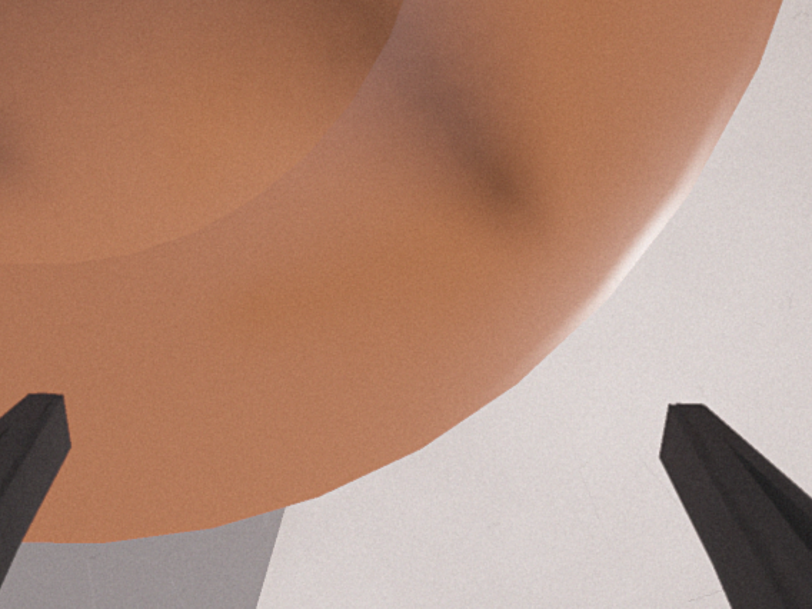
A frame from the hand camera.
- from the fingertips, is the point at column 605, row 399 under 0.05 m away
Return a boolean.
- False
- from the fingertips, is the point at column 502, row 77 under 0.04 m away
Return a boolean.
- False
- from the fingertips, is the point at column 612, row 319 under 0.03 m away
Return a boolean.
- False
